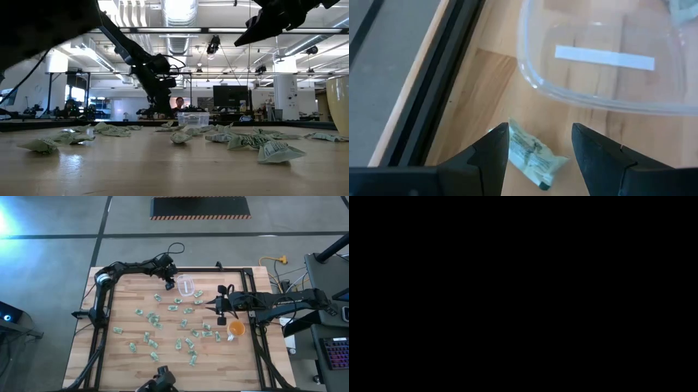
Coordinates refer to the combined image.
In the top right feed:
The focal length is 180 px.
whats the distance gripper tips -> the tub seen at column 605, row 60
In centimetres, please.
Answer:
8.6 centimetres.
